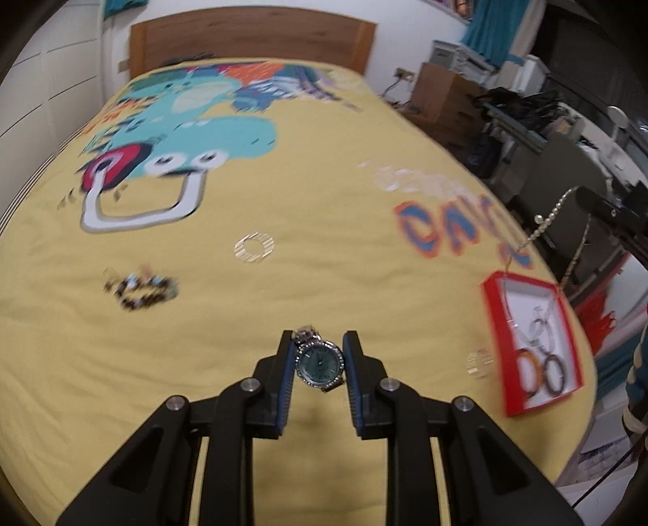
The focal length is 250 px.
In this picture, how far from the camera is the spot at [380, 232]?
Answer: about 33.4 centimetres
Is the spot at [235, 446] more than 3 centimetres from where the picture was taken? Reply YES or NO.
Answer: YES
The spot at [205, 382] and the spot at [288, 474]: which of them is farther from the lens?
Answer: the spot at [205, 382]
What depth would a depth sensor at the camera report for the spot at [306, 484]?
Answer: about 15.1 centimetres
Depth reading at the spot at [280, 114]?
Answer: about 59.1 centimetres
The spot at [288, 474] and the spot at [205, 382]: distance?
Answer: about 10.9 centimetres
